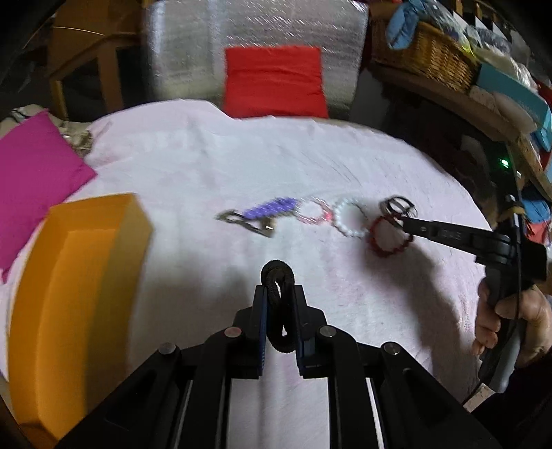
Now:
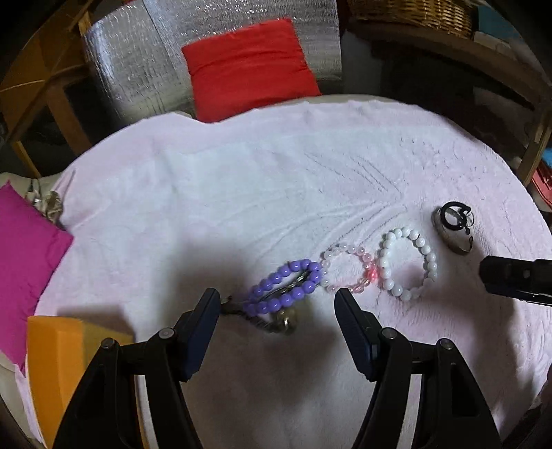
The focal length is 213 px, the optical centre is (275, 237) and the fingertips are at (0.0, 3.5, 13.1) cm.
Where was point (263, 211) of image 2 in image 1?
[266, 175]
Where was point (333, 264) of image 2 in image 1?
[304, 206]
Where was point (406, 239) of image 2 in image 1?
[355, 205]
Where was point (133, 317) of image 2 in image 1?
[155, 219]
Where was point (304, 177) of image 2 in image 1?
[298, 164]
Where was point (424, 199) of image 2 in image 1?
[378, 192]
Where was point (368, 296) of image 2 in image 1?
[323, 227]
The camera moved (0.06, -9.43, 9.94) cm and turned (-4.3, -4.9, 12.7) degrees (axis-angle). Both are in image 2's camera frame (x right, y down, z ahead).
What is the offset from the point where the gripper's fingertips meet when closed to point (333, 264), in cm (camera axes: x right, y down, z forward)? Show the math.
Match in image 1: (304, 206)
Lens distortion: small
Without the rotation = (304, 206) rotated by (4.3, 4.9, -12.7) degrees = (314, 181)
Parallax in y = 181 − 264 = -83 px
Pixels from centre = 181 − 237 = -56 px
Depth = (focal length × move down − pixels from centre × move ahead) / parallax = (213 × (-9.43) − (-56) × 9.94) / (-83) = (-2008.59 − (-556.64)) / (-83) = -1451.95 / (-83) = 17.5 cm
Right of the camera ≈ 4.9 cm
Down from the camera ≈ 2.3 cm
Offset = (right, down, depth) − fingertips = (4.9, 2.3, 17.5) − (0.0, 3.5, 13.1) = (4.9, -1.2, 4.4) cm
Would the fingertips close on that exact spot? no
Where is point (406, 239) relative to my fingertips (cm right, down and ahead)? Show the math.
Match in image 1: (355, 205)
Lens distortion: significant, but it mostly cancels in the depth
Without the rotation = (355, 205) rotated by (4.3, 4.9, -12.7) degrees = (367, 167)
Parallax in y = 167 − 239 = -72 px
Pixels from centre = 167 − 237 = -70 px
Depth = (focal length × move down − pixels from centre × move ahead) / parallax = (213 × (-9.43) − (-70) × 9.94) / (-72) = (-2008.59 − (-695.8)) / (-72) = -1312.79 / (-72) = 18.2 cm
Right of the camera ≈ 12.9 cm
Down from the camera ≈ 0.2 cm
Offset = (right, down, depth) − fingertips = (12.9, 0.2, 18.2) − (0.0, 3.5, 13.1) = (12.9, -3.3, 5.1) cm
Would the fingertips close on that exact spot? no
